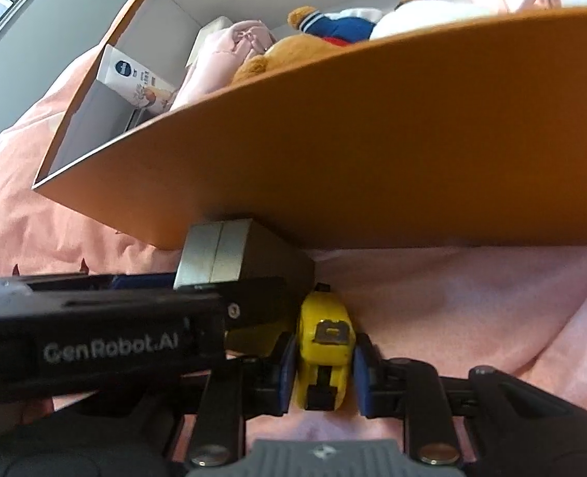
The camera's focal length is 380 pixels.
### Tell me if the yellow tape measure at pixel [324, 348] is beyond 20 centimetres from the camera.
No

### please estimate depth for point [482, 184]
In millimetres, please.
108 millimetres

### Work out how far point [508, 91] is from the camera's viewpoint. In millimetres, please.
70 millimetres

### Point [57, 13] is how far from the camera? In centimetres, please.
131.9 centimetres

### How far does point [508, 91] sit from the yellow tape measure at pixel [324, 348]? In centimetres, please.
9.0 centimetres

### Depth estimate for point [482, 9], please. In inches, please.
4.8 inches

